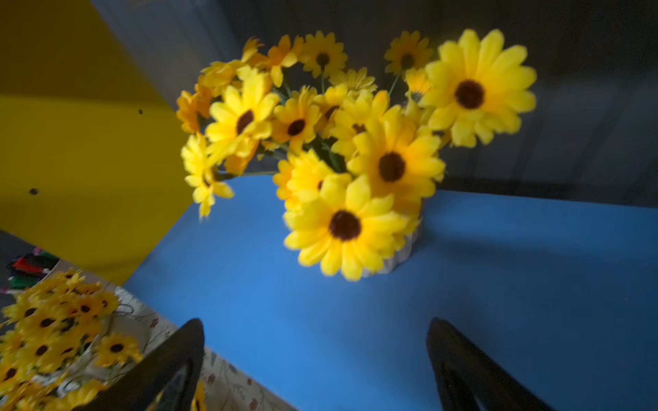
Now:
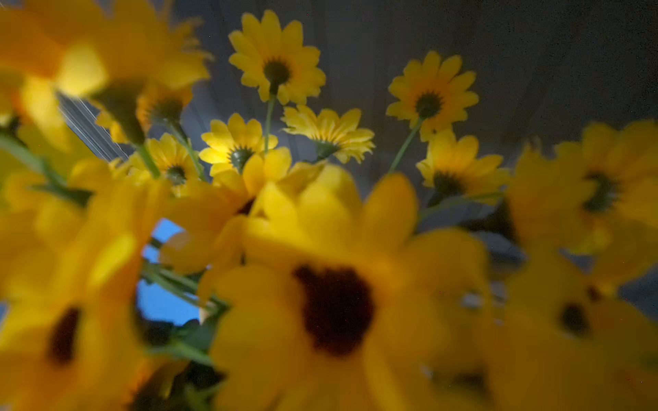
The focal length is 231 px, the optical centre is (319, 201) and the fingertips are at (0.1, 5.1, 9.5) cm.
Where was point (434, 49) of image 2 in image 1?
[405, 29]
